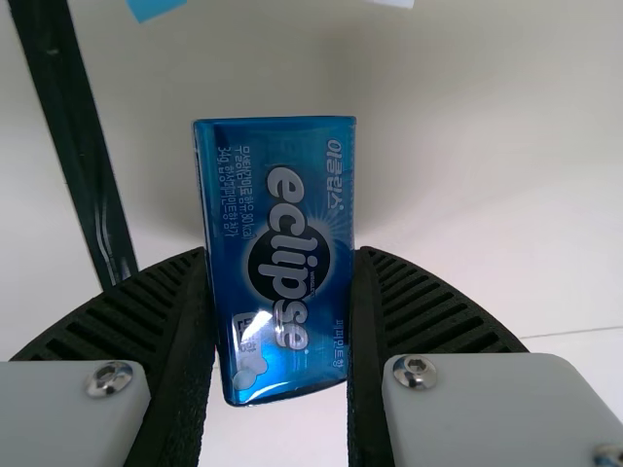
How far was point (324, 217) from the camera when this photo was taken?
0.315 ft

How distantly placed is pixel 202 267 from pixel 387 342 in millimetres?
55

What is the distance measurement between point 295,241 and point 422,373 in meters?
0.045

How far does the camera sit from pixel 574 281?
17.9 centimetres

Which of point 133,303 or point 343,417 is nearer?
point 133,303

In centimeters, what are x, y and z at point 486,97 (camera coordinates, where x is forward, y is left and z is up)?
(14.5, -6.7, 5.2)

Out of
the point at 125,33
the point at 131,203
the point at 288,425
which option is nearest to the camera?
the point at 125,33

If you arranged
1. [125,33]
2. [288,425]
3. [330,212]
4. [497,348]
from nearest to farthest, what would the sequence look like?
[497,348] → [330,212] → [125,33] → [288,425]

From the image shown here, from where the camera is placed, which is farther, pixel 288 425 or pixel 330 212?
pixel 288 425

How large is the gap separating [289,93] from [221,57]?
2.6 cm

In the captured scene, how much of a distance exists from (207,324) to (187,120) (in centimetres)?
7.9

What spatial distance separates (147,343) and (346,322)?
0.165ft

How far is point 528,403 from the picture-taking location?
0.187 ft

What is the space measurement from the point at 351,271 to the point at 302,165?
0.031m

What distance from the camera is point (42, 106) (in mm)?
134

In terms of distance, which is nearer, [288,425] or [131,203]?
[131,203]

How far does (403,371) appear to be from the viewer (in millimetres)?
63

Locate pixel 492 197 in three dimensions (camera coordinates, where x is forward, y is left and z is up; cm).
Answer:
(16.0, -7.6, 1.5)

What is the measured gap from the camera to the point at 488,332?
0.257 ft

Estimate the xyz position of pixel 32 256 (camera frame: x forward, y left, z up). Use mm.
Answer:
(153, 113, -9)

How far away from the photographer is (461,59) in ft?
0.458

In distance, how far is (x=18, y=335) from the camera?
165 mm

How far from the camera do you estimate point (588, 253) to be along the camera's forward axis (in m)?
0.174
